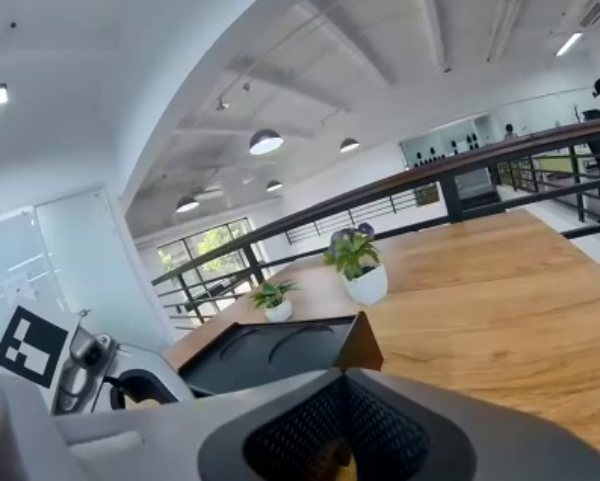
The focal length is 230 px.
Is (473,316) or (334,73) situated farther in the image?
(334,73)

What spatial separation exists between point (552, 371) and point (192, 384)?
405mm

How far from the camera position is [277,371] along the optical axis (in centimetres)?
22.3

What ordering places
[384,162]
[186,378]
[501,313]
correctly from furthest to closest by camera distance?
[384,162], [186,378], [501,313]

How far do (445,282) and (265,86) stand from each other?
4344 millimetres

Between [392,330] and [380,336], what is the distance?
21 millimetres

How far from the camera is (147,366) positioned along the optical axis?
0.621 ft

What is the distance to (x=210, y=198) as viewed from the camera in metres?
5.962

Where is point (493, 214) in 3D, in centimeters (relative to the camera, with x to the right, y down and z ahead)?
(71.7, -11.6, 66.8)

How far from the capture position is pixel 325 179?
627.0cm

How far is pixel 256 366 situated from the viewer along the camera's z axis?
24.8cm

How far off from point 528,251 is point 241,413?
0.523 m

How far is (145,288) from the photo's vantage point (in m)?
2.805

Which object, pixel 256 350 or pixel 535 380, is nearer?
pixel 535 380

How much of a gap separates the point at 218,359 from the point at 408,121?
6120mm

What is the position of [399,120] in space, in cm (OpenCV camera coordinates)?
(230.5, -300.0, 491.7)

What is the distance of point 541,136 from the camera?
48.9cm

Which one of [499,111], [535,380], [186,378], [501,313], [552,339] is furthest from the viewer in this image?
[499,111]

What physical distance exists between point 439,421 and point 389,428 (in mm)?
19

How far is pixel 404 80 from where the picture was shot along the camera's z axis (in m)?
4.265

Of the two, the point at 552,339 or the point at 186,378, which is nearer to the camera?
the point at 552,339

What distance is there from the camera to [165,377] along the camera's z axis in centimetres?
18.7

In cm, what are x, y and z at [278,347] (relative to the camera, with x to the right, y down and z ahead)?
(-3.0, 13.1, 27.0)
